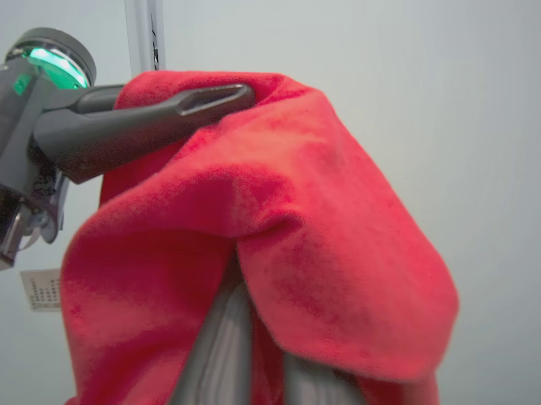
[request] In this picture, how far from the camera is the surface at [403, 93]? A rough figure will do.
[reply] 49 cm
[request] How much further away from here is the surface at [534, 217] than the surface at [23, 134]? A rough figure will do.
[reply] 36 cm
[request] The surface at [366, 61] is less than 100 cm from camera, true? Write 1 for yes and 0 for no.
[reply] 1
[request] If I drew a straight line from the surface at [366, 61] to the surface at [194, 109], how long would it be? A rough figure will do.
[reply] 48 cm
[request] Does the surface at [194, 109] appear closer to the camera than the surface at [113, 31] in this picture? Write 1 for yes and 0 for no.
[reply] 1
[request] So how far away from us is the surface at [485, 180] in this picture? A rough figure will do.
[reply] 48 cm
